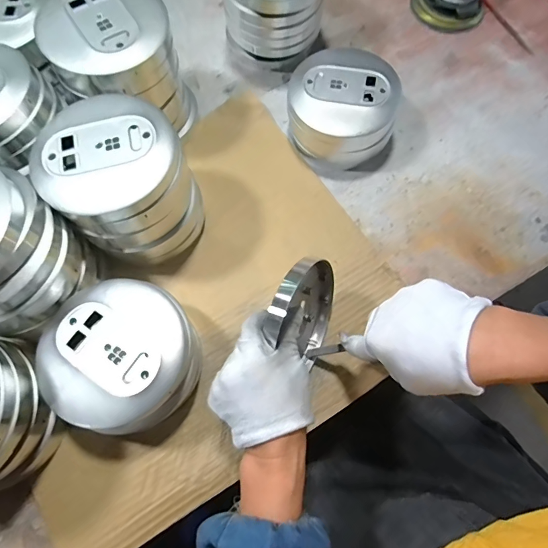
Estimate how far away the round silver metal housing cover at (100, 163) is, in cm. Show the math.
Opposite edges: (29, 167), (188, 168)
Real span ~ 15.7 cm
Span in pixels = sqrt((188 - 29)**2 + (168 - 167)**2) = 159 px
Focal length ~ 380 px
Depth = focal length * real span / span in pixels = 380 * 15.7 / 159 = 37.5 cm
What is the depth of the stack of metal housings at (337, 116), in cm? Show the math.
Opposite edges: (344, 48), (344, 169)
Real span ~ 15.9 cm
Span in pixels = 169 - 48 = 121 px
Depth = focal length * real span / span in pixels = 380 * 15.9 / 121 = 49.9 cm
